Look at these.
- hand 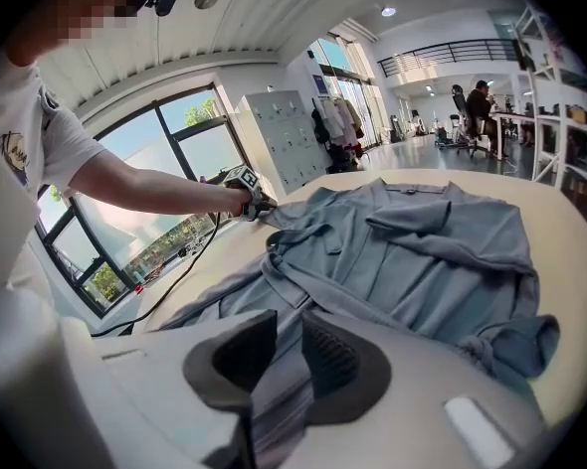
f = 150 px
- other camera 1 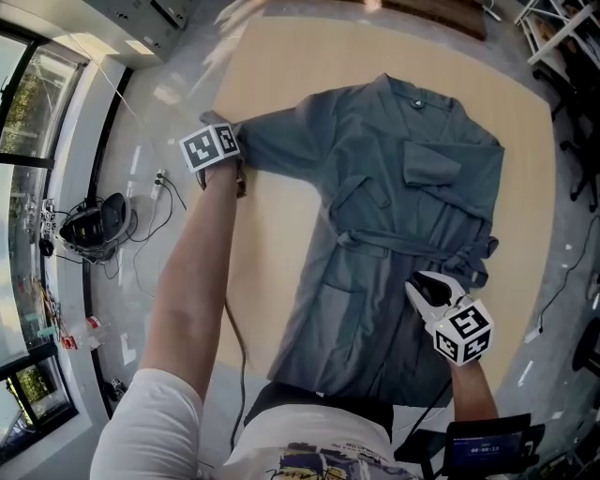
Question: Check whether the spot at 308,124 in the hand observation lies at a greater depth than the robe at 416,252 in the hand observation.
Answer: yes

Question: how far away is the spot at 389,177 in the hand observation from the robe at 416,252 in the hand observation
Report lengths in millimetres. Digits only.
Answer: 394

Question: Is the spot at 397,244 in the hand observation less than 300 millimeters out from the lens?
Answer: yes

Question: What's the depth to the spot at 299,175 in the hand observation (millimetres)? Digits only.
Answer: 2075

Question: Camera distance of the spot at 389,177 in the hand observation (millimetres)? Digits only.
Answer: 454

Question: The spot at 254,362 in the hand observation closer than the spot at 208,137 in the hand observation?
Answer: yes

